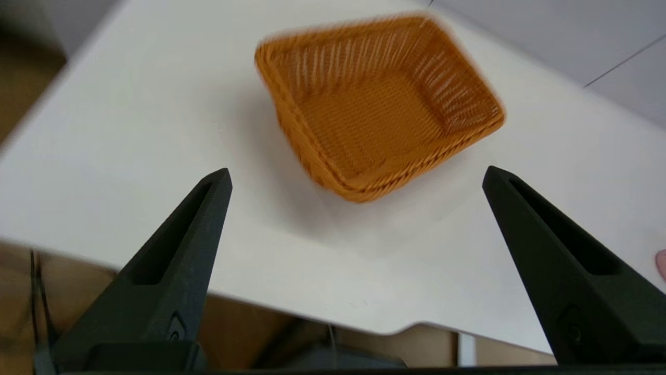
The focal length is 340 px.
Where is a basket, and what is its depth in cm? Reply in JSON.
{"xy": [377, 104], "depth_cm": 47.3}
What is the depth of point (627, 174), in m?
0.689
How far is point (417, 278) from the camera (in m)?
0.404
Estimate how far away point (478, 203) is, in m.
0.489
